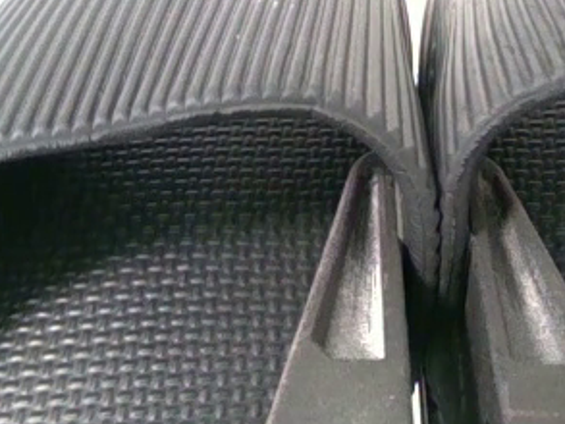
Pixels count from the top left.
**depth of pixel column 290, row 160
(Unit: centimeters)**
about 12.0 centimeters

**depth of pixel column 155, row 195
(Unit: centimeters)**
about 12.4 centimeters

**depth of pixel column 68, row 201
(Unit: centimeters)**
about 12.1 centimeters

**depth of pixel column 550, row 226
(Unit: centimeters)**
about 10.6 centimeters

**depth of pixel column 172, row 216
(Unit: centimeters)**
about 11.9 centimeters

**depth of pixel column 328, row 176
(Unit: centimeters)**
about 11.8 centimeters

